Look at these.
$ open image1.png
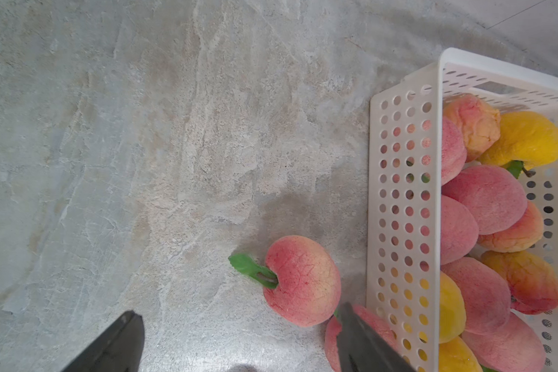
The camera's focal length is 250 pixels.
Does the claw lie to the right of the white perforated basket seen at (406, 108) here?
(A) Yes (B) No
B
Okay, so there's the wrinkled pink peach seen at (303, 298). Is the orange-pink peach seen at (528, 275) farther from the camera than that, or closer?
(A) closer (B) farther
B
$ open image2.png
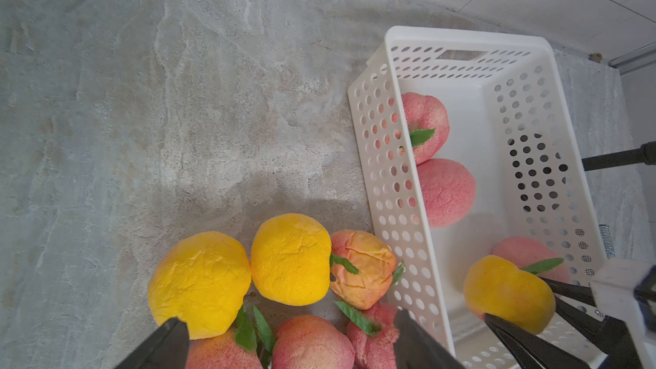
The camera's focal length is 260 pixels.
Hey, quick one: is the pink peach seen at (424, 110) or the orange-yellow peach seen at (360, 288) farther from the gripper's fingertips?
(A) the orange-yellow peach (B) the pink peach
B
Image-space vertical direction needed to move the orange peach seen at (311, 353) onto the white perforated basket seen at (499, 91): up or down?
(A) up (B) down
A
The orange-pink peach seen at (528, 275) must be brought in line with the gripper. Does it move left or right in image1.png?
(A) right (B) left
B
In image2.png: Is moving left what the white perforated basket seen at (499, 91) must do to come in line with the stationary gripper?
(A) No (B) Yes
B
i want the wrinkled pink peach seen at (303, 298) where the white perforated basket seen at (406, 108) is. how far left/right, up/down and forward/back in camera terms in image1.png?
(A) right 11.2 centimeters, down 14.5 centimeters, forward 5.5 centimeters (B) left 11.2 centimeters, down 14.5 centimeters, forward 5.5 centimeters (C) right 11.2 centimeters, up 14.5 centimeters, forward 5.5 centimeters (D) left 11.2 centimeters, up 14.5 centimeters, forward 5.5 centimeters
C
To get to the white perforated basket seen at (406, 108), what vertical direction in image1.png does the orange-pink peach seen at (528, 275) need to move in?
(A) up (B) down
A
